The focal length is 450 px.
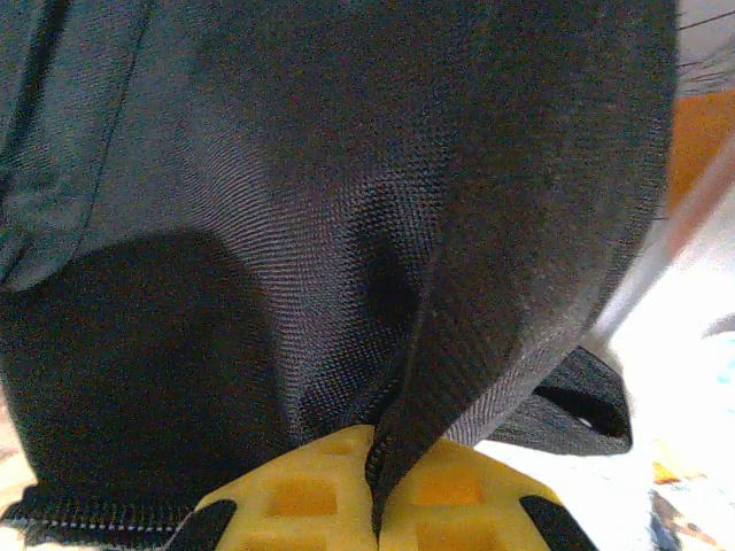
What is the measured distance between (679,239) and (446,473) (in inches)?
4.38

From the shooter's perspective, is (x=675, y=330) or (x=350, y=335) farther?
(x=675, y=330)

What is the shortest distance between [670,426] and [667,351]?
23 mm

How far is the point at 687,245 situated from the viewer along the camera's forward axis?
13.2 centimetres

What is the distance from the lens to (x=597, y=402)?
5.76 inches

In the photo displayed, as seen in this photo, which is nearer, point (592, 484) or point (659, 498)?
point (659, 498)

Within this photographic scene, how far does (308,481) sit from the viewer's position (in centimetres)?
7.1

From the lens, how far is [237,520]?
58 millimetres

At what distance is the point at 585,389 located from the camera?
5.79 inches

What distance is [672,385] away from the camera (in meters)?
0.137

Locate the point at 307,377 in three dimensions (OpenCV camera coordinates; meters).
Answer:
(-0.016, 0.026, 0.113)

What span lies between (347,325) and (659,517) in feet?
0.391

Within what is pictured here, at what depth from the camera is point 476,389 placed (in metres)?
0.078

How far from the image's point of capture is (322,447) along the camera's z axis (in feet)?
0.261

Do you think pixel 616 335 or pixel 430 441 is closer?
pixel 430 441

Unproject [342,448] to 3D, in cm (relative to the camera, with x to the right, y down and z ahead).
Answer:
(-0.5, 3.1, 8.0)

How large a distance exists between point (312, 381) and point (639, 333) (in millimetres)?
104

